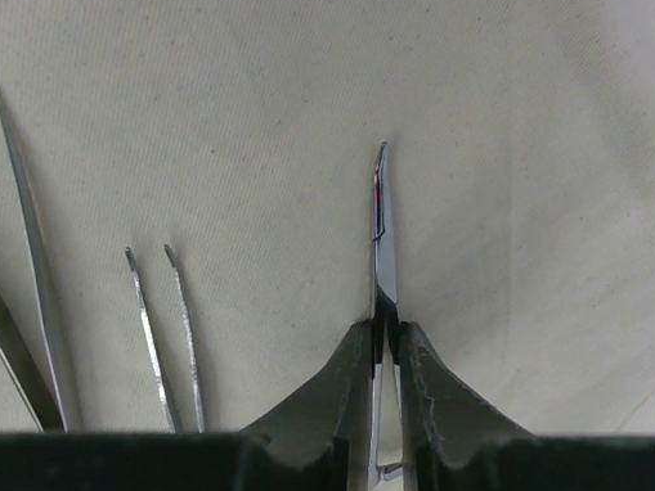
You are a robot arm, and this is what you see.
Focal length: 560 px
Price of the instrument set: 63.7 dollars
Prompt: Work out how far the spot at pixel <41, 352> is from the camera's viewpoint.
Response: ~13.5 cm

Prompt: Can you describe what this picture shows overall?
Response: Several slim metal instruments lie on a pale, off-white cloth. A dark two-fingered gripper reaches in from the bottom edge, with its fingertips on either side of one of the instruments. Others rest toward the left side of the view.

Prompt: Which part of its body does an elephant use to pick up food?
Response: An elephant uses its trunk to pick up food.

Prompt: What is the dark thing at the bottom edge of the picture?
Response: A two-fingered robot gripper

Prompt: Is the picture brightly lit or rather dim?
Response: It is rather dim, with soft shadows and slightly grainy detail.

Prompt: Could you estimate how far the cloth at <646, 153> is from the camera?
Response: ~13.5 cm

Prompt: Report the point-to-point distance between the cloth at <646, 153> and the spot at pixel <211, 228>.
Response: ~10.9 cm

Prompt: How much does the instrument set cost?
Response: The instrument set costs 63.7 dollars.

